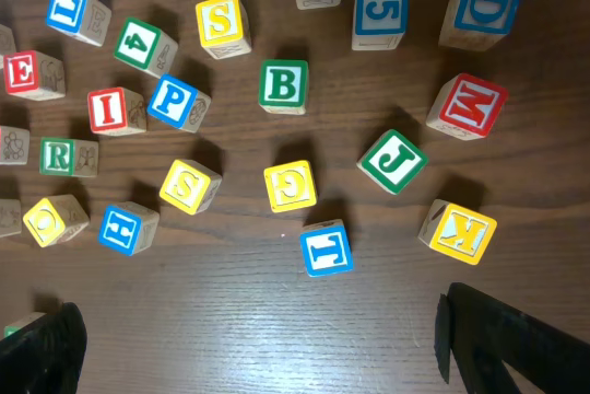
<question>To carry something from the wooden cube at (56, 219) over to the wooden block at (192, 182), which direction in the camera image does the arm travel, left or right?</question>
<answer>right</answer>
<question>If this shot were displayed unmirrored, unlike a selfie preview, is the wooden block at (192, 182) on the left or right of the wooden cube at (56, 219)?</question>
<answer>right</answer>
